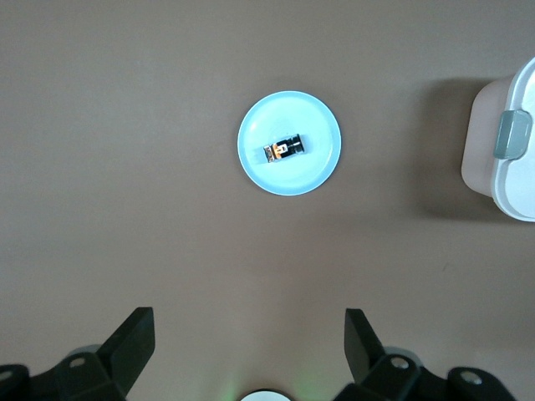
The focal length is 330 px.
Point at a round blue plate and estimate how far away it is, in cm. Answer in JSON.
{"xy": [313, 171], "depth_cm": 60.2}
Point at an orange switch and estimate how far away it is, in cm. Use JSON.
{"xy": [284, 150], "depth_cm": 56.5}
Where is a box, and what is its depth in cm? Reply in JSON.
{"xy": [510, 142], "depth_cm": 43.6}
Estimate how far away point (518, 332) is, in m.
0.67
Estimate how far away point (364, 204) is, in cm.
61.9
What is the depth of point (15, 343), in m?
0.70
